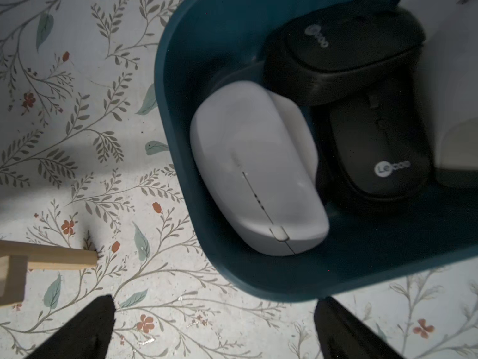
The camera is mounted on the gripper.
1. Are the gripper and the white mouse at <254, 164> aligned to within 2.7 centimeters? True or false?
false
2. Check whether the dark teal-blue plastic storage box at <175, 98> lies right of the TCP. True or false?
false
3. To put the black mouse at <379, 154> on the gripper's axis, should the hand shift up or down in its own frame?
up
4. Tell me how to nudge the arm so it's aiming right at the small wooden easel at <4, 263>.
left by 10.7 centimeters, up by 0.8 centimeters
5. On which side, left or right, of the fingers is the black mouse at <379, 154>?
right
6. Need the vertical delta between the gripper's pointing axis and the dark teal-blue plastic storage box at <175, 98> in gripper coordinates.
up by 7.5 centimeters
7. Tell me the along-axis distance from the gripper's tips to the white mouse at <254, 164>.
about 4.4 centimeters
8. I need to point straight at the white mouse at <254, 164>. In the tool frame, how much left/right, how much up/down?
right by 1.9 centimeters, up by 4.7 centimeters
